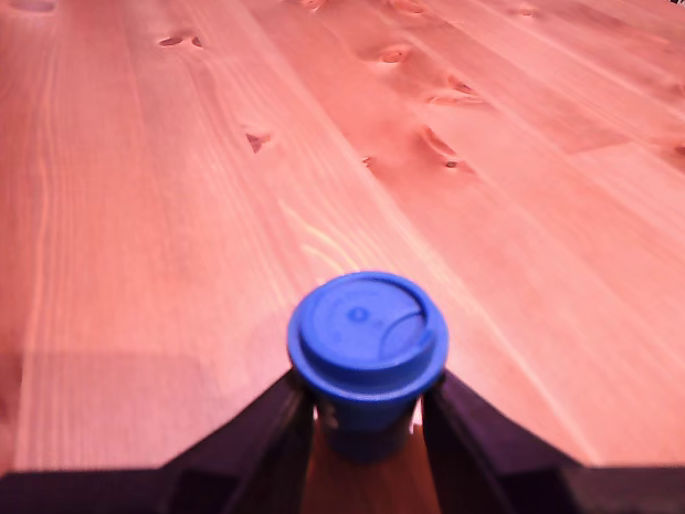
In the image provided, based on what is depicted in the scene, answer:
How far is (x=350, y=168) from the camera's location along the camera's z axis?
0.23 m

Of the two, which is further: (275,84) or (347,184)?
(275,84)

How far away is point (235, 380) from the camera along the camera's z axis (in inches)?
5.80

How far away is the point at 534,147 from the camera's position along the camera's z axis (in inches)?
9.93

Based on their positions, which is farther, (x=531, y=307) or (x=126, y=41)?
(x=126, y=41)

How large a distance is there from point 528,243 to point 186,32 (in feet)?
0.95

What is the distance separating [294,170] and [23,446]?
0.15m

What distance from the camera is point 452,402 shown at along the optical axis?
9.8 cm

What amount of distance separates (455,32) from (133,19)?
0.24 m

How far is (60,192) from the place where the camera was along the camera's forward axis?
0.699 feet

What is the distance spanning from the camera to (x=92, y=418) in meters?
0.14

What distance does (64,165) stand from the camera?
0.751 feet

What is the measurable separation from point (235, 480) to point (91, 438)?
81mm

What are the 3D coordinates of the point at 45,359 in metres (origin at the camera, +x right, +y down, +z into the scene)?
(-0.089, 0.031, 0.151)

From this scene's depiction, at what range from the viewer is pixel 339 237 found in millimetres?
197

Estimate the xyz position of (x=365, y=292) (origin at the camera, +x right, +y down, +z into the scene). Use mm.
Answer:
(5, 8, 110)

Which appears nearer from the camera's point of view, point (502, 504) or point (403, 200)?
point (502, 504)

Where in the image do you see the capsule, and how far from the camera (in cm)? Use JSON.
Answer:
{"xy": [367, 346], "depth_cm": 9.8}
